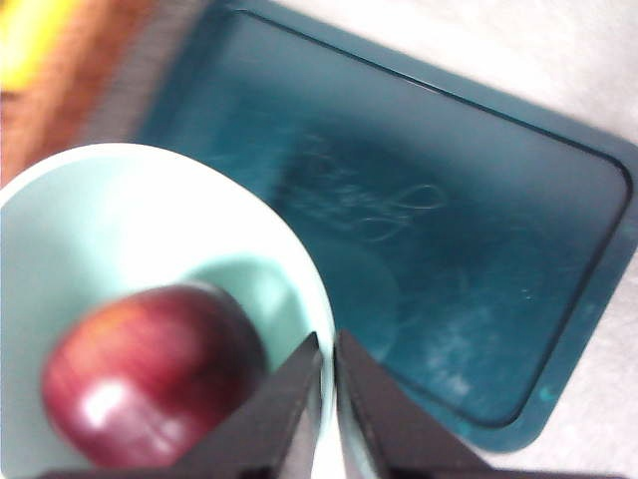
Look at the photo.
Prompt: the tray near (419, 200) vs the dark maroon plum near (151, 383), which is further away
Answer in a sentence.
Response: Of the tray near (419, 200) and the dark maroon plum near (151, 383), the one farther from the camera is the tray.

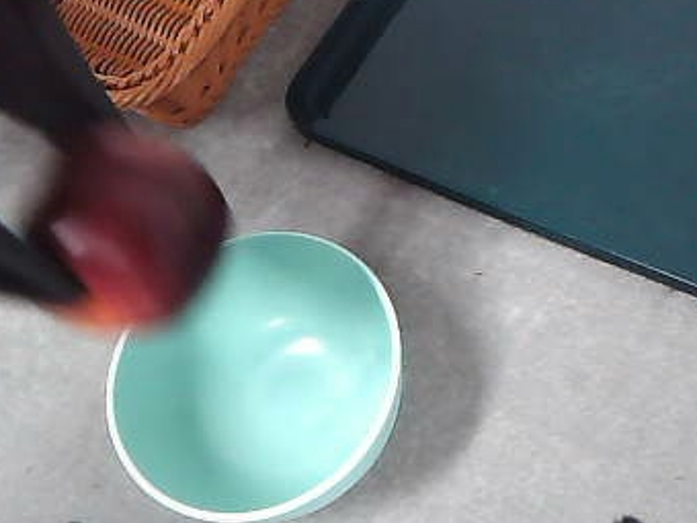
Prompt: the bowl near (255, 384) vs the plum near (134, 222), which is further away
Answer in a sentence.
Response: Of the bowl near (255, 384) and the plum near (134, 222), the one farther from the camera is the bowl.

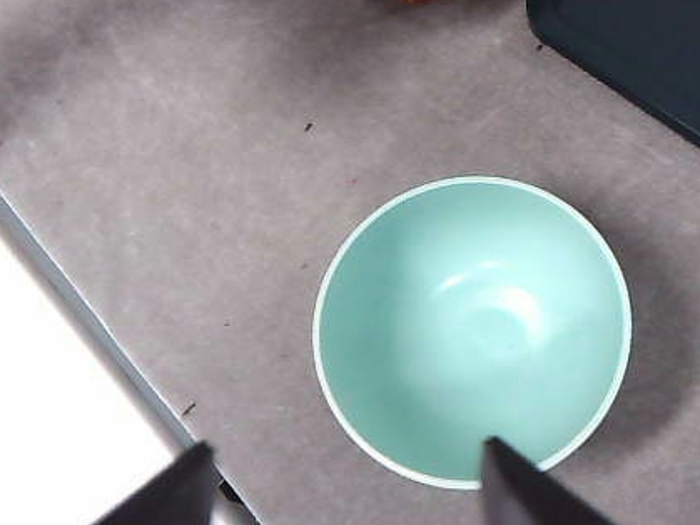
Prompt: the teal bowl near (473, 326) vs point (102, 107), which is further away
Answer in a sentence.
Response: Of the teal bowl near (473, 326) and point (102, 107), the one farther from the camera is point (102, 107).

